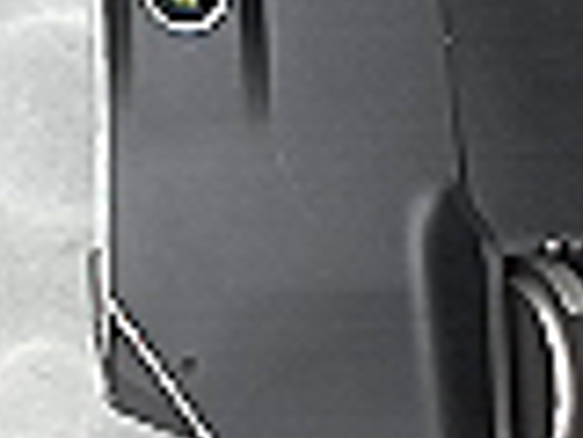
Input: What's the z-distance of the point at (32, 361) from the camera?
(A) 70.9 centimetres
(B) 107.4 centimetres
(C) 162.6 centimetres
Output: A
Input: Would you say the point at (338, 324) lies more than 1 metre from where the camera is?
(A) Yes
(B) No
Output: B
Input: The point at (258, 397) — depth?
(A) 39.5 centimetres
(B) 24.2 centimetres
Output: A
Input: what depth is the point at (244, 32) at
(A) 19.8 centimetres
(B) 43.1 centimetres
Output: B
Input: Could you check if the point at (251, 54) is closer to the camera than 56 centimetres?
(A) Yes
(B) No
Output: A
